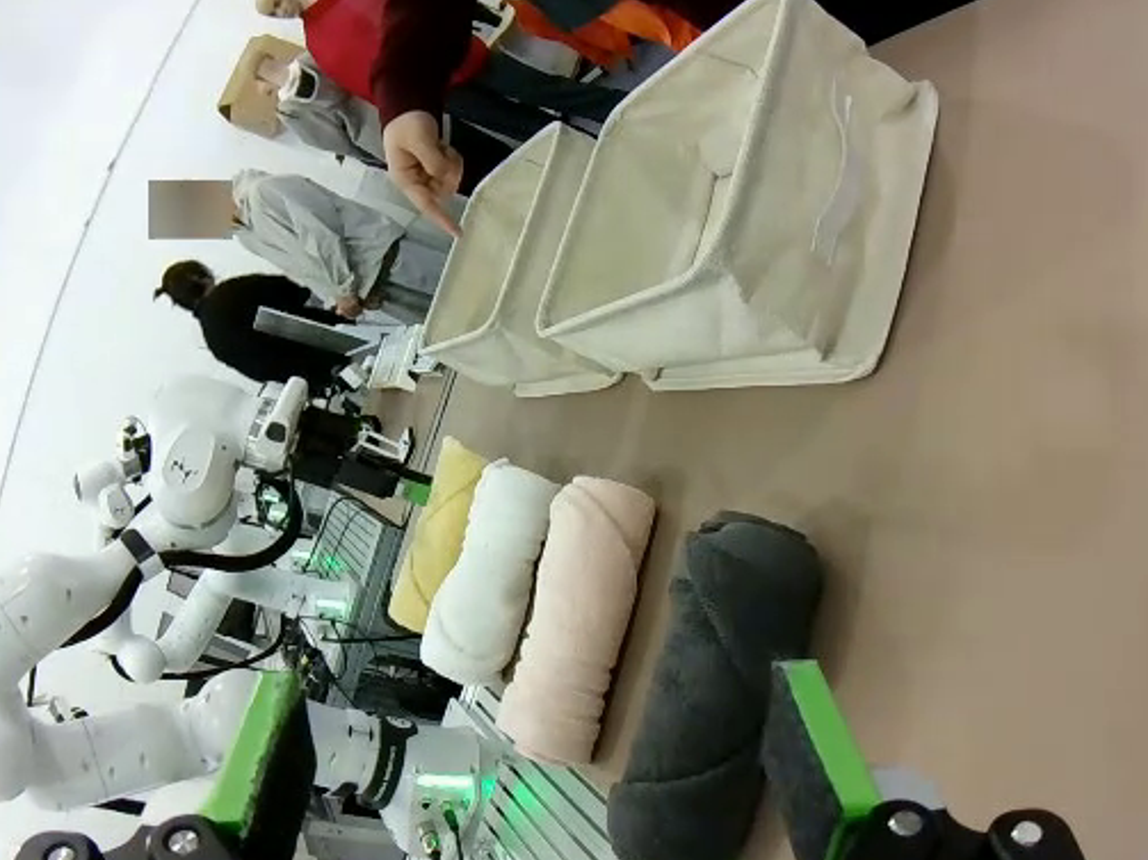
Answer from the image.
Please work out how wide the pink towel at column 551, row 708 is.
Just about 70 mm.
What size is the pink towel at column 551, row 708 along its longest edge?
Looks like 210 mm.
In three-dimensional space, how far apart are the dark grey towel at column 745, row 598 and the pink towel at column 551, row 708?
Close to 225 mm.
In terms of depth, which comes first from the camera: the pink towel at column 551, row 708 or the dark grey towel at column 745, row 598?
The dark grey towel is nearer the lens.
